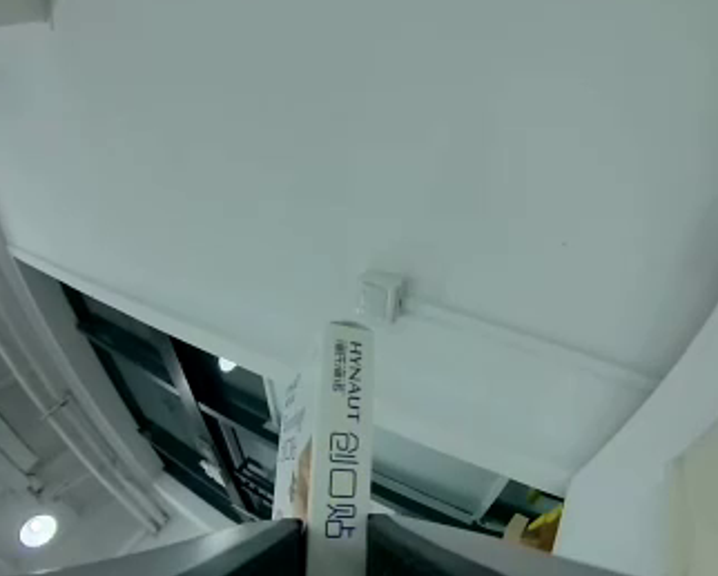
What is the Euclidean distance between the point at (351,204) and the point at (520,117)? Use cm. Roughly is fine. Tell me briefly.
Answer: 31 cm or so.
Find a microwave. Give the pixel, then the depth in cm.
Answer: The camera can't see the microwave from here.
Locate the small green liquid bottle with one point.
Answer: I can't find the small green liquid bottle in this picture.
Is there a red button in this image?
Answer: No
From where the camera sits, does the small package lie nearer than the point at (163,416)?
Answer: Yes
